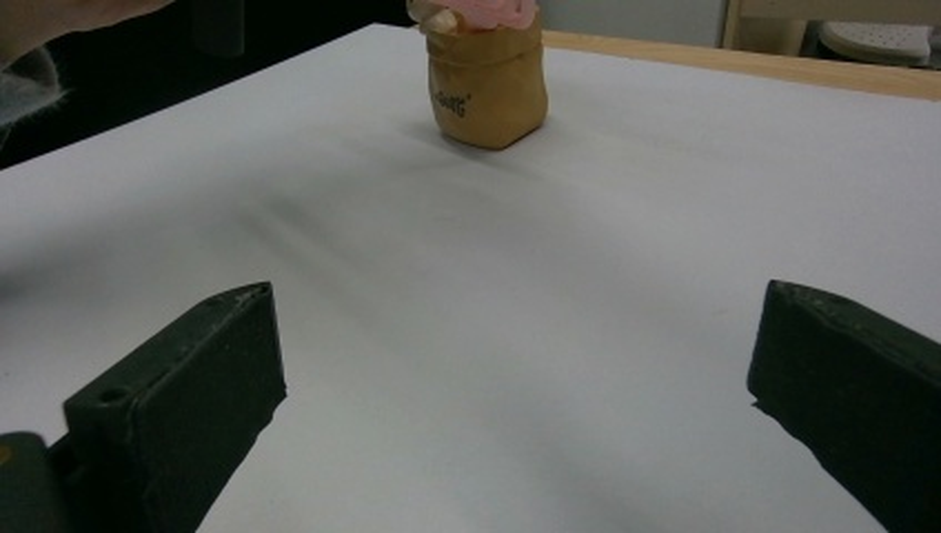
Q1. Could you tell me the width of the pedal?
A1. No pedal in view, so I can't say.

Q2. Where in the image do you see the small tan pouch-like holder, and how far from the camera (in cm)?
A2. (489, 85), 30.1 centimeters

